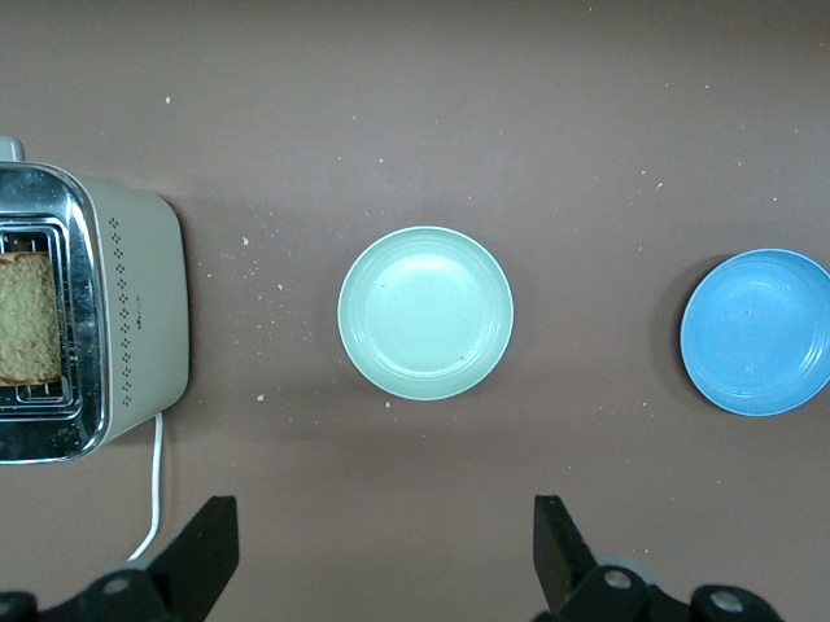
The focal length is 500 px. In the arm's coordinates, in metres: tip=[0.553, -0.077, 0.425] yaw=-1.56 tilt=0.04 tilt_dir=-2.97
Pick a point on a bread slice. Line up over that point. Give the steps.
Bread slice: pixel (30, 337)
Going straight down, the gripper lands at: (408, 322)
Gap right in the picture ≈ -0.299 m
Gap up in the picture ≈ 0.021 m (as if seen from straight overhead; perspective puts the point's pixel below the landing spot)
Picture right, in the arm's axes = (cos(yaw), sin(yaw)) = (cos(-1.56), sin(-1.56)) = (0.011, -1.000)
Picture up, in the arm's axes = (-sin(yaw), cos(yaw)) = (1.000, 0.011)
Move = gap right × picture right + gap up × picture up = -0.299 × (0.011, -1.000) + 0.021 × (1.000, 0.011) = (0.018, 0.299) m
New position = tip + move = (0.553, -0.077) + (0.018, 0.299) = (0.571, 0.222) m
Length of the move = √(0.018² + 0.299²) = 0.300 m
Lined up before moving (within 0.02 m)? 0.300 ≥ 0.02, so no
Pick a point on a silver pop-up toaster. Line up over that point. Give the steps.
Silver pop-up toaster: pixel (110, 239)
Going straight down, the gripper lands at: (408, 322)
Gap right in the picture ≈ -0.249 m
Gap up in the picture ≈ 0.099 m
Picture right, in the arm's axes = (cos(yaw), sin(yaw)) = (cos(-1.56), sin(-1.56)) = (0.011, -1.000)
Picture up, in the arm's axes = (-sin(yaw), cos(yaw)) = (1.000, 0.011)
Move = gap right × picture right + gap up × picture up = -0.249 × (0.011, -1.000) + 0.099 × (1.000, 0.011) = (0.096, 0.250) m
New position = tip + move = (0.553, -0.077) + (0.096, 0.250) = (0.649, 0.173) m
Length of the move = √(0.096² + 0.250²) = 0.268 m
Lined up before moving (within 0.02 m)? 0.268 ≥ 0.02, so no
